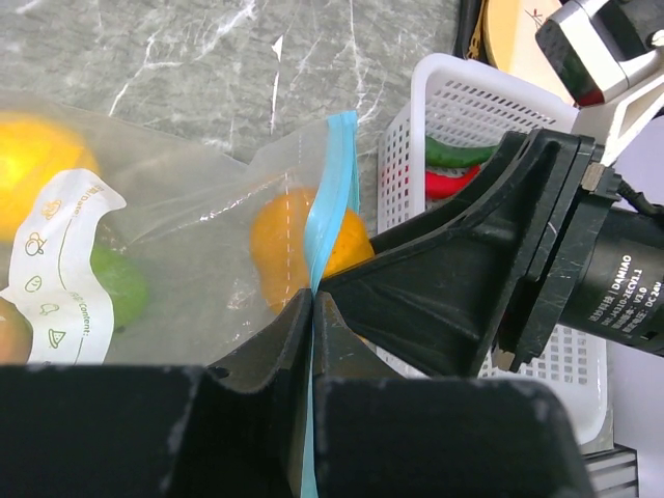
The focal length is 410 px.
(1) If you measured from the camera, would the surface at 362,123 or the surface at 71,94 be closer?
Solution: The surface at 71,94
(2) What's the depth of the surface at 339,76 in this frame? (in inches) No need to be exact.
Solution: 16 inches
(3) I'd like to know the distance between the surface at 460,154 and the surface at 362,123. (in inches) No need to be exact.
Solution: 5 inches
(4) What's the distance to the surface at 440,285 from the camera position? (in inches) No need to be exact.
Solution: 6 inches
(5) The surface at 162,146 further away than the surface at 460,154?
Solution: Nope
(6) Report the depth value at the surface at 537,134. (in inches) No need to be exact.
Solution: 5 inches
(7) Tell me how far it is between the surface at 71,94 and the surface at 339,76. (in inches) No need to be exact.
Solution: 9 inches
